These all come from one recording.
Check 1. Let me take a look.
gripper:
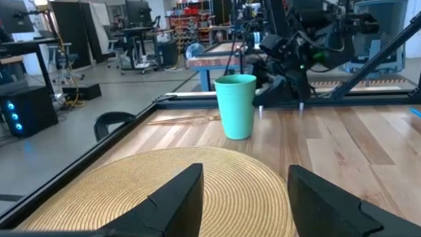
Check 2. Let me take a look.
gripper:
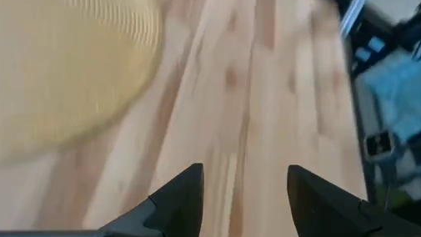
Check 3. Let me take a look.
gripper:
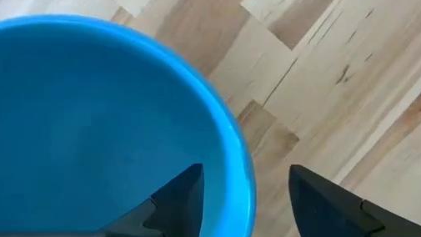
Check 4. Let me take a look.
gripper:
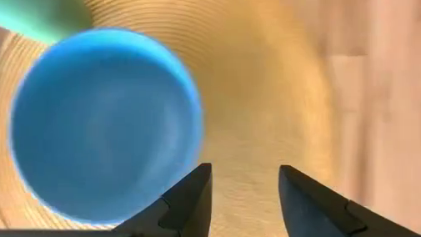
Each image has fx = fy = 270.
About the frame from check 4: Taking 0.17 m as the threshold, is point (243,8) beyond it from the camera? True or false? true
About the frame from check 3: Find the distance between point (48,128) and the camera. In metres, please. ~0.16 m
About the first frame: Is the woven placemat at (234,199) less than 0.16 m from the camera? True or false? false
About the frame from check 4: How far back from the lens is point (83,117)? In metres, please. ~0.25 m
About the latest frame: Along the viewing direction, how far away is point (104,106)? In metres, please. ~0.26 m
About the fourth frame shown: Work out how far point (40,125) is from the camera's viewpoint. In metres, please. ~0.23 m
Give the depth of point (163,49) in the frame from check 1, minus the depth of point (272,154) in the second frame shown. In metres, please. 4.75 m
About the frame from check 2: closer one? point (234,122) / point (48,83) point (48,83)
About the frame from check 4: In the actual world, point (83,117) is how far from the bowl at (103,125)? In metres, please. ~0.02 m
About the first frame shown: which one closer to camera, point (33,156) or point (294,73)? point (294,73)
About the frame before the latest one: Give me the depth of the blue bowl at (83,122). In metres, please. ~0.17 m
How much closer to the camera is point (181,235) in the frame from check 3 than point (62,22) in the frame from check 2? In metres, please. 0.22 m
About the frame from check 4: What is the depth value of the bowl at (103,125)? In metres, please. ~0.26 m
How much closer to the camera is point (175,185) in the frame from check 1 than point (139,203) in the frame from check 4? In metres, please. 0.13 m
